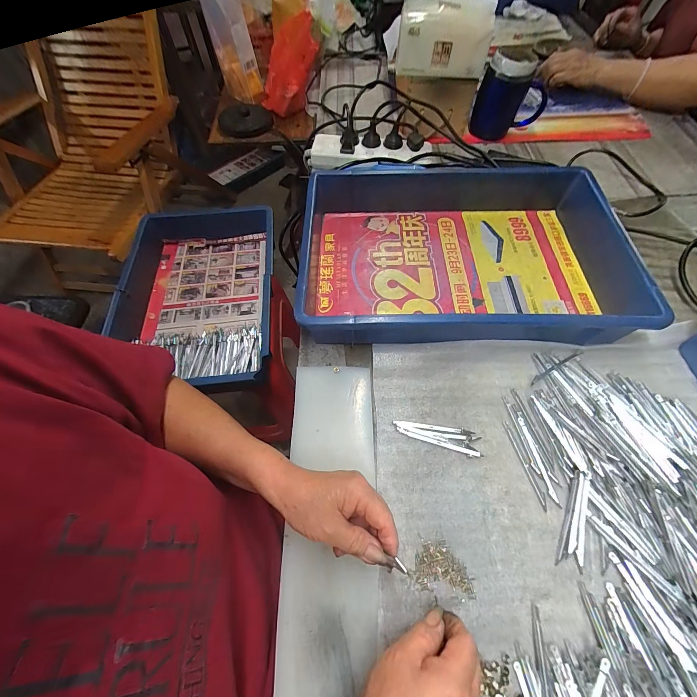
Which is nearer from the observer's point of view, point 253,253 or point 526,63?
point 526,63

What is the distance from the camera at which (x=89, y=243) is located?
0.88 metres

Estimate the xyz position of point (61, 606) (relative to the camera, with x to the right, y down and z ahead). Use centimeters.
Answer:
(-13.6, 12.2, 14.6)

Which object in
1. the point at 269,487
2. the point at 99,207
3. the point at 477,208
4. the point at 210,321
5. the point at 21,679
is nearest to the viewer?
the point at 21,679

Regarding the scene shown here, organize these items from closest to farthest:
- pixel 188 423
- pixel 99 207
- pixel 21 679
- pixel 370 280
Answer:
pixel 21 679, pixel 188 423, pixel 370 280, pixel 99 207

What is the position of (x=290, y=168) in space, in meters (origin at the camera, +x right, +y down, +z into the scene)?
(-0.267, -0.832, 1.435)

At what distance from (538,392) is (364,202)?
1.249 ft

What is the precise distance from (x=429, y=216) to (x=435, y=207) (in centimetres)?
1.7

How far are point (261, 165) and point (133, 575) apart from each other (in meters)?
1.73

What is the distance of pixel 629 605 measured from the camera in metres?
0.28

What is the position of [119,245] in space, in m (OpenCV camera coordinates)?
(-0.655, -0.292, 0.887)

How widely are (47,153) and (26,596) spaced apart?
1.40 meters

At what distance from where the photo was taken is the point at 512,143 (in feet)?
1.99

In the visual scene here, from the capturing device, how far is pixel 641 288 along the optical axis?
1.203 ft

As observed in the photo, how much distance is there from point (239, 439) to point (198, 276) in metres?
0.50

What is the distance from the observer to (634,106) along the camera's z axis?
621mm

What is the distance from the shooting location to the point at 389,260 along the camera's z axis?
47.5 cm

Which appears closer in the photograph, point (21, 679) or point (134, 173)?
point (21, 679)

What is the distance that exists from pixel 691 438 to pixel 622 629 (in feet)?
0.68

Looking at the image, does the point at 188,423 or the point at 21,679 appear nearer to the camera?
the point at 21,679

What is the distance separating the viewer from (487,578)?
29.4 centimetres

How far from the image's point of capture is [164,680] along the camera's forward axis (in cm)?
17.7

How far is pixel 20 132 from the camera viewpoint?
0.95m
